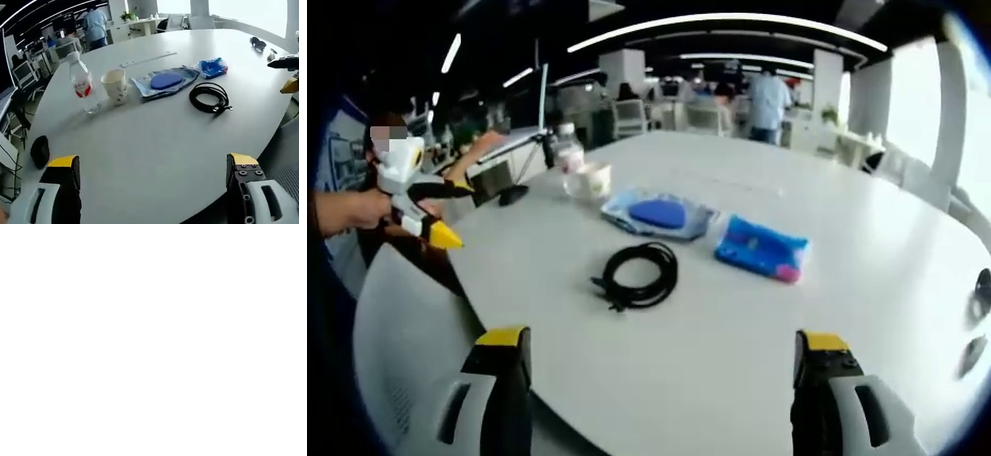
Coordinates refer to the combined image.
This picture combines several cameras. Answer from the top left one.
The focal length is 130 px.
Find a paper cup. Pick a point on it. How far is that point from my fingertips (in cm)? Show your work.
Where the fingertips would meet: at (146, 152), depth: about 12.4 cm
Paper cup: at (116, 86), depth: about 31.4 cm
Ahead = object depth - fingertip depth = 31.4 - 12.4 = 19.0 cm
Right of the fingertips: about -7.8 cm
Down from the fingertips: about -8.9 cm
Straight-line distance = sqrt(ahead^2 + right^2 + down^2) = sqrt(19.0^2 + (-7.8)^2 + (-8.9)^2) = 22.4 cm
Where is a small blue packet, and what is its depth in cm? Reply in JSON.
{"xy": [210, 67], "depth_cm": 44.7}
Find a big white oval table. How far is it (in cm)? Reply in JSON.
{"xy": [142, 147], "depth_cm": 24.9}
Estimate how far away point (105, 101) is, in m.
0.383
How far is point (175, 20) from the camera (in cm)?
217.7
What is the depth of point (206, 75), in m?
0.405
